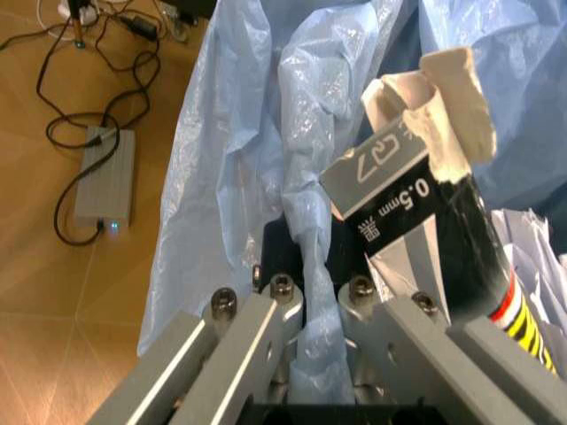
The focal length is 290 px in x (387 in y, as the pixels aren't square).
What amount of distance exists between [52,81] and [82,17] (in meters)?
0.23

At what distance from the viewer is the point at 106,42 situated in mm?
1087

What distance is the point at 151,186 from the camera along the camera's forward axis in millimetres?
924

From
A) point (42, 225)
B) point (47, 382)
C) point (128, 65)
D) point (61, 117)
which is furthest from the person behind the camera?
point (128, 65)

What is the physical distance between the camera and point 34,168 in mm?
826

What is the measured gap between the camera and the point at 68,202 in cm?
81.8

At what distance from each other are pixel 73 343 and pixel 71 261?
16.4 centimetres

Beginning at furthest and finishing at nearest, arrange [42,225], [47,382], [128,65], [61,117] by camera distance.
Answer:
[128,65] > [61,117] > [42,225] > [47,382]

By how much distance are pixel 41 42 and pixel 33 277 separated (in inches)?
25.99

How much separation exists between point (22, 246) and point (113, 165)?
0.27 m

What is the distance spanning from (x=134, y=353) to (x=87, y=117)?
1.996 feet

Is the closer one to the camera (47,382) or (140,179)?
(47,382)

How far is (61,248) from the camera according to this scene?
76.9cm

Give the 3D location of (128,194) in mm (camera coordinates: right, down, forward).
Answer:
(-449, -43, 847)

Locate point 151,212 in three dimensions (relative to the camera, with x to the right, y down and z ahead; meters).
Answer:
(-0.398, -0.004, 0.893)

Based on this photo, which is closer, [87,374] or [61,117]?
[87,374]

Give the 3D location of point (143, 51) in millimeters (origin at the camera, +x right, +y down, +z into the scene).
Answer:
(-540, -481, 1131)

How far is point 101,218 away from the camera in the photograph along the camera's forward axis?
2.633ft

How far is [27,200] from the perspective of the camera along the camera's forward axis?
0.79m

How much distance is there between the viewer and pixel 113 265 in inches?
31.29

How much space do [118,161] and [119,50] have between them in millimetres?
429

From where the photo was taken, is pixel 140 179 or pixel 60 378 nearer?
pixel 60 378

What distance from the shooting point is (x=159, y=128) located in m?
1.02
